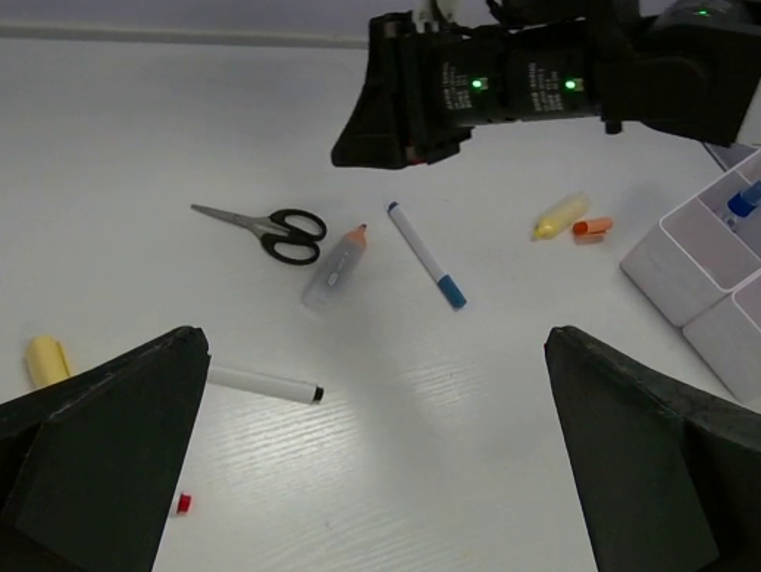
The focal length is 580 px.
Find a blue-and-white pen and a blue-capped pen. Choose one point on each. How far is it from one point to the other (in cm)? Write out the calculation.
Blue-and-white pen: pixel (426, 255), depth ≈ 53.2 cm
Blue-capped pen: pixel (747, 200), depth ≈ 55.4 cm
Gap in the image plane ≈ 31.7 cm
Depth gap = 55.4 − 53.2 = 2.2 cm
Straight-line distance = √(gap in the image plane² + depth gap²) = √(31.7² + 2.2²) = 31.8 cm
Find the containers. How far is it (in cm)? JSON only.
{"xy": [686, 281], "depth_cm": 55.5}
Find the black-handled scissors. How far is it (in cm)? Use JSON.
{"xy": [265, 227], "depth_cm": 49.8}
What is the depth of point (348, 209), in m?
0.541
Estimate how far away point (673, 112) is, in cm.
29.8
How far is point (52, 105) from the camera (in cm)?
50.4
